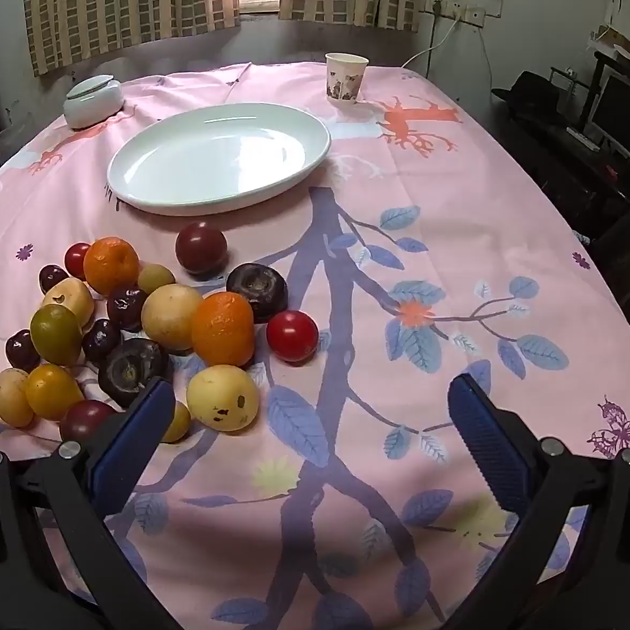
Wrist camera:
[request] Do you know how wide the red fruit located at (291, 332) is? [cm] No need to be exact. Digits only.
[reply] 3
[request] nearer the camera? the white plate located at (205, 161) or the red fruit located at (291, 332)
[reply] red fruit
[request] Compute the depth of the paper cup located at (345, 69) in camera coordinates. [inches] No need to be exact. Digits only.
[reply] 18
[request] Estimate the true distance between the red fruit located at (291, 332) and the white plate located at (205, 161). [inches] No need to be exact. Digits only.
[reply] 10
